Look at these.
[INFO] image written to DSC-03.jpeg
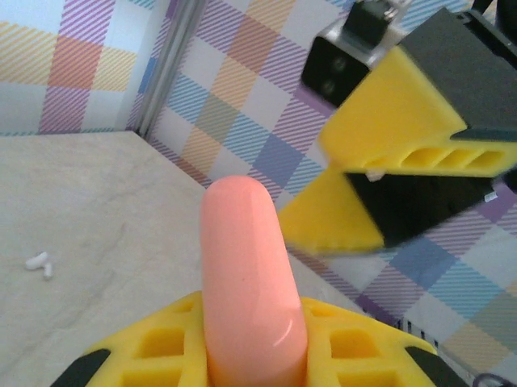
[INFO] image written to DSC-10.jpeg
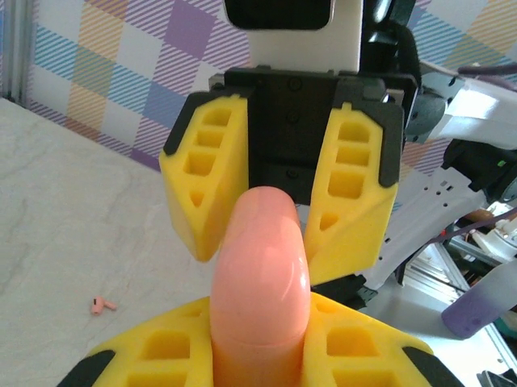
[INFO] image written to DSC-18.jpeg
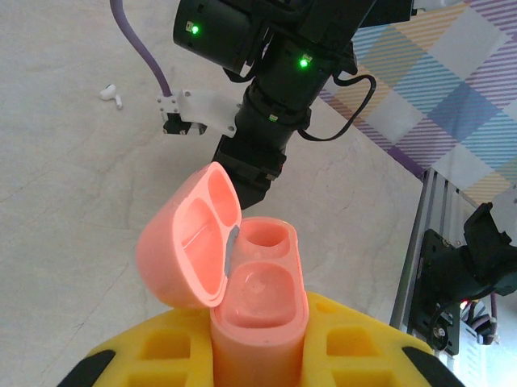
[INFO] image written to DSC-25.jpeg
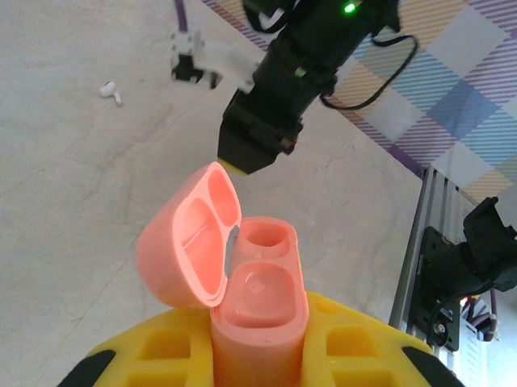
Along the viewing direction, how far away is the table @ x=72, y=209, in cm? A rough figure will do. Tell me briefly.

It's about 29cm away.

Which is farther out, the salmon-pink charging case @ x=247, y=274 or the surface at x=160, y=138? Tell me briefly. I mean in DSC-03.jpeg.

It would be the surface at x=160, y=138.

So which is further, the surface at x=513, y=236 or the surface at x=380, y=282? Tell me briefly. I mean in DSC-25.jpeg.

It's the surface at x=380, y=282.

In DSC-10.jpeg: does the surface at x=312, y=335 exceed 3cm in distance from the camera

yes

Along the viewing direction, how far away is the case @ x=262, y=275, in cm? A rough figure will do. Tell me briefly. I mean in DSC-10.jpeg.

Depth: 6cm.

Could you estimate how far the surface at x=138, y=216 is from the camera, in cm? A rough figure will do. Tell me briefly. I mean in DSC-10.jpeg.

The surface at x=138, y=216 sits about 58cm away.

